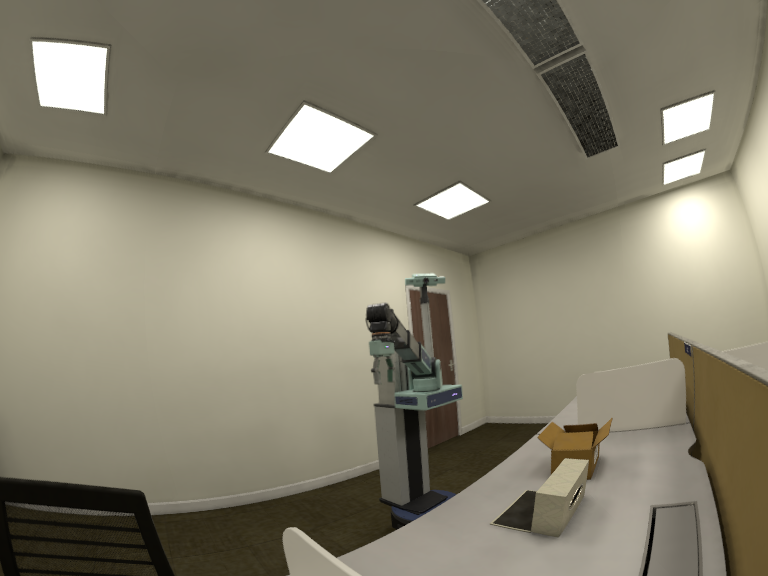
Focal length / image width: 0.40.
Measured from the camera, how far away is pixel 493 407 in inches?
166.14

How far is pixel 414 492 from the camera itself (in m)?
1.589

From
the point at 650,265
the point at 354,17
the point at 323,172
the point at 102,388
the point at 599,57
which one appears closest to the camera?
the point at 354,17

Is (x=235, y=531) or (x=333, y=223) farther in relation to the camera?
(x=333, y=223)

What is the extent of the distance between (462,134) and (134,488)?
11.693ft

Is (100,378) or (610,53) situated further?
(100,378)

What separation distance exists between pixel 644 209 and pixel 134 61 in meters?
5.039

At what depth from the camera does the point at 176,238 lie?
2.014 m

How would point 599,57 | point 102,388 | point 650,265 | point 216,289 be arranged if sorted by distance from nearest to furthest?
point 599,57 < point 102,388 < point 216,289 < point 650,265

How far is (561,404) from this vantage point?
3.440 meters

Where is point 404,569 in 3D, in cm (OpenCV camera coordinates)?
(4.0, 55.1, 41.6)

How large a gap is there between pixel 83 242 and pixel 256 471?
2251mm

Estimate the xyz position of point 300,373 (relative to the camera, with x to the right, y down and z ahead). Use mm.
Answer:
(-729, 746, 2524)

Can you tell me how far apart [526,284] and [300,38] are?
4.025 metres

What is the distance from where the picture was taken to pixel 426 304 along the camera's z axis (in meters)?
1.931

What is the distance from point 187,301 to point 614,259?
461.0cm

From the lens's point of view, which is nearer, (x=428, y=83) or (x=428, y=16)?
(x=428, y=16)

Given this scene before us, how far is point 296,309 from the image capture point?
8.671 ft

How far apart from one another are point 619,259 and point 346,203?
3.402m

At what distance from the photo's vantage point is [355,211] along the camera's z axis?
3123mm

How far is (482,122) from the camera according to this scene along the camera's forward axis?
1.863m

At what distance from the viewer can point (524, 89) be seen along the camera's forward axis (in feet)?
4.971

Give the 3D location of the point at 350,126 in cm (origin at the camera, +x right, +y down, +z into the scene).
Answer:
(-22.6, -108.9, 185.2)
